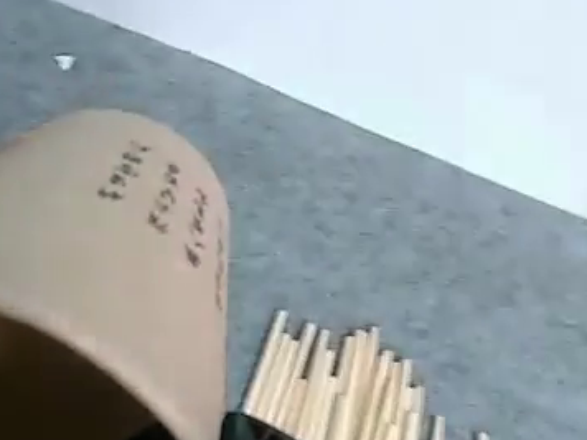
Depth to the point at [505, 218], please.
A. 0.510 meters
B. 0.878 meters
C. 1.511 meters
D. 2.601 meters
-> A.
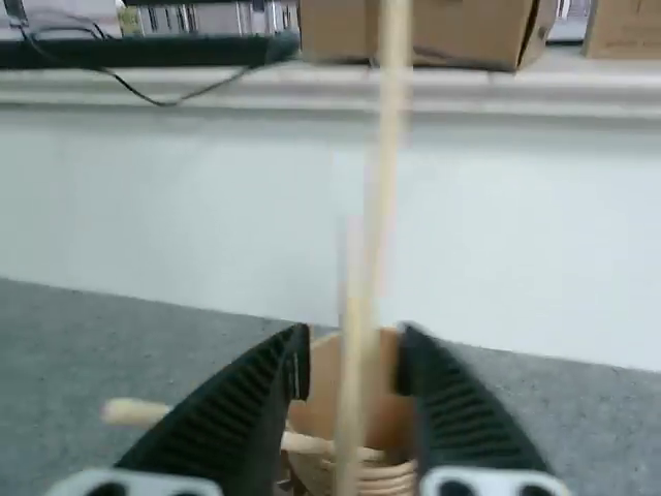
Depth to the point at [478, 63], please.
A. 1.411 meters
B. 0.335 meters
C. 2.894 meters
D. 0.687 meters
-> B.
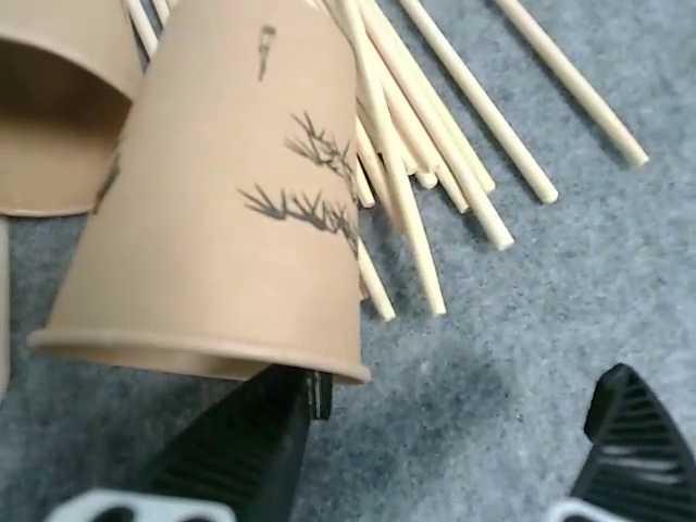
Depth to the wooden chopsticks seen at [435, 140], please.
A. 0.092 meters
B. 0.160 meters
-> B.
